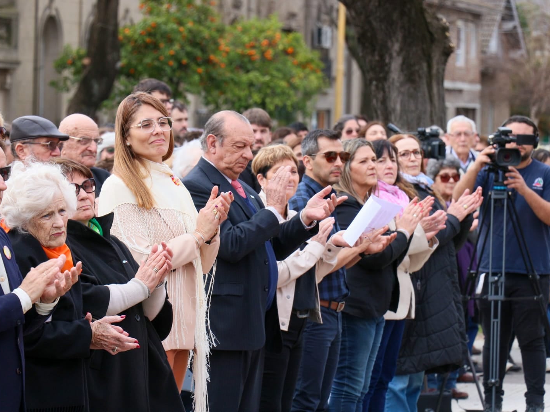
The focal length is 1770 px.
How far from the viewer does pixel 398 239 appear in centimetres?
1137

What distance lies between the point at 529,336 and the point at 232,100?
900 inches

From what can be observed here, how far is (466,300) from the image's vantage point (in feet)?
44.2

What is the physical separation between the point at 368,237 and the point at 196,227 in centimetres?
253

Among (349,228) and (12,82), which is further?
(12,82)

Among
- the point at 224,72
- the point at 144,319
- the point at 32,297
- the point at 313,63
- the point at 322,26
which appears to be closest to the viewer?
the point at 32,297

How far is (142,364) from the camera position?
25.1ft

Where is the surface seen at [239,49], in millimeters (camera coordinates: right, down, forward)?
(-758, -3304, 37221)

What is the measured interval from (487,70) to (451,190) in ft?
214

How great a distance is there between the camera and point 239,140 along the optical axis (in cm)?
950

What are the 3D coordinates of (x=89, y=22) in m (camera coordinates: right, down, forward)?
(-4.09, -4.07, 39.13)

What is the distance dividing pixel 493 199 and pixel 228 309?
15.8 ft

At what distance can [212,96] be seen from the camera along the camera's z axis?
3469cm

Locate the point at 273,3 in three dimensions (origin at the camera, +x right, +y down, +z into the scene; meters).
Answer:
(-0.05, -6.45, 56.16)

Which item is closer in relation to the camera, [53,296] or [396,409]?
[53,296]

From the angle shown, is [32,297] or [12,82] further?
[12,82]

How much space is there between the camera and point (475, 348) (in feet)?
62.8

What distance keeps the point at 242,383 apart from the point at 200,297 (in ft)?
2.09

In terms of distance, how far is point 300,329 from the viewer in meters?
10.2

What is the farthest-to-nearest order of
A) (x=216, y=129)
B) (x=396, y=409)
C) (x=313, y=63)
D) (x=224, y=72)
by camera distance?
(x=313, y=63), (x=224, y=72), (x=396, y=409), (x=216, y=129)

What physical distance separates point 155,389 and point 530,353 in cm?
658

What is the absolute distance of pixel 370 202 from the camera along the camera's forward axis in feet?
33.6

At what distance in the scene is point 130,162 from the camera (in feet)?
28.9
